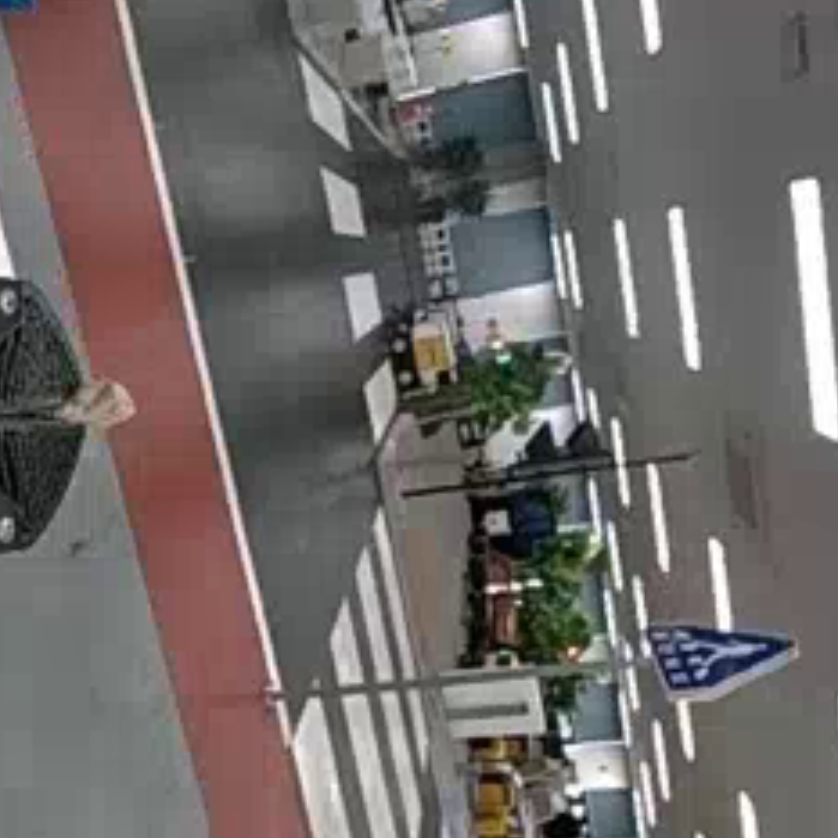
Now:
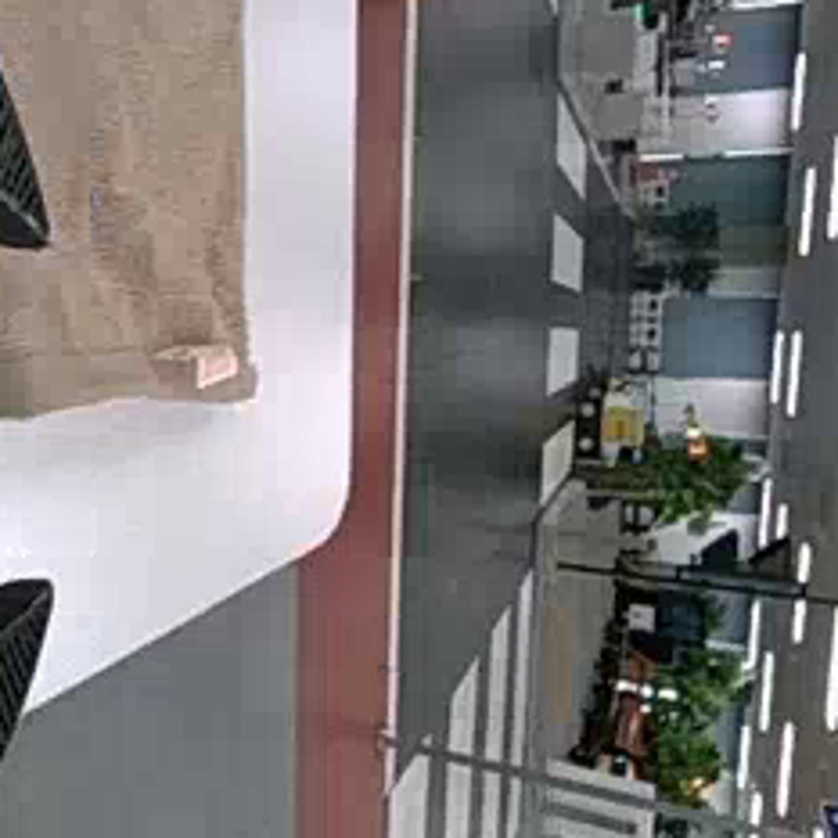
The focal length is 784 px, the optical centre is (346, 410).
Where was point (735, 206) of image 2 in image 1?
[491, 129]
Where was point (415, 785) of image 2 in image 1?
[315, 726]
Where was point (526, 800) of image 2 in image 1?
[428, 709]
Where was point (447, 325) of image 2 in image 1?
[236, 298]
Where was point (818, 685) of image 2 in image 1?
[649, 537]
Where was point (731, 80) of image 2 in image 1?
[458, 11]
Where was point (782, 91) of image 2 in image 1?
[506, 13]
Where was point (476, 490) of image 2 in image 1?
[305, 446]
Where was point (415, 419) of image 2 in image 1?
[225, 393]
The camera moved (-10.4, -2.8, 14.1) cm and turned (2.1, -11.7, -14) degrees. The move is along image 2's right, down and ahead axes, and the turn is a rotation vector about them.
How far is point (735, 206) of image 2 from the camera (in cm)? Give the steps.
Match in image 1: (491, 129)
Lens distortion: small
Without the rotation = (491, 129) rotated by (-2.1, 11.7, 14) degrees = (727, 208)
Parallax in x = 727 - 735 = -8 px, too small to triangulate
Depth ~ 1338.2 cm
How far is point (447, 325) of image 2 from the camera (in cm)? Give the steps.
Match in image 1: (236, 298)
Lens distortion: small
Without the rotation = (236, 298) rotated by (-2.1, 11.7, 14) degrees = (422, 324)
Parallax in x = 422 - 447 = -25 px
Pixels from centre = 422 - 346 = 76 px
Depth = (focal length * move right - pixels from centre * move ahead) / parallax = (784 * (-10.4) - 76 * 14.1) / (-25) = (-8153.6 - 1071.6) / (-25) = -9225.2 / (-25) = 369.0 cm
